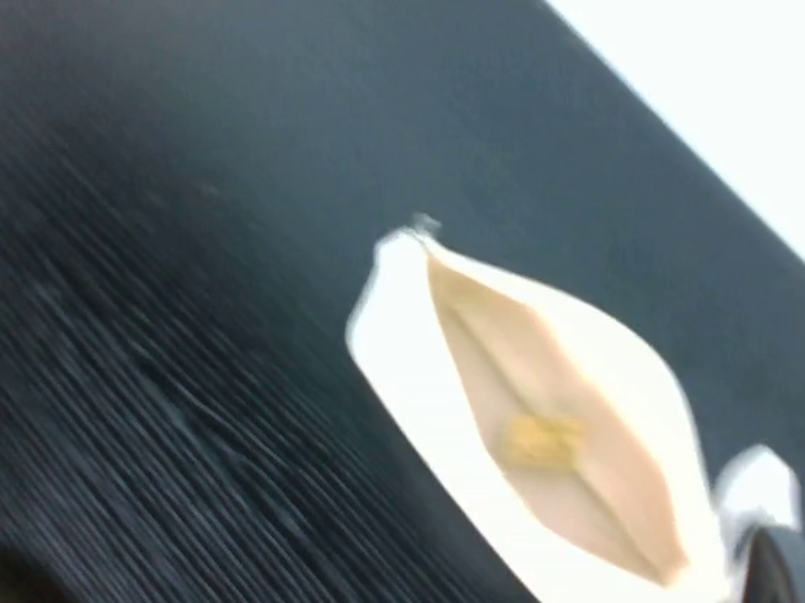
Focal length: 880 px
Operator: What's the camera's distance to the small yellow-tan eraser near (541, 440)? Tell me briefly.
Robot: In this image, the depth of the small yellow-tan eraser near (541, 440) is roughly 0.435 meters.
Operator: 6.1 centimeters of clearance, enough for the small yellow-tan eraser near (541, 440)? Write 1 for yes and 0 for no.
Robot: 1
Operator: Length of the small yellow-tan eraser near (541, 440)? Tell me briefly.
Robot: The estimate for the length of the small yellow-tan eraser near (541, 440) is 0.035 meters.
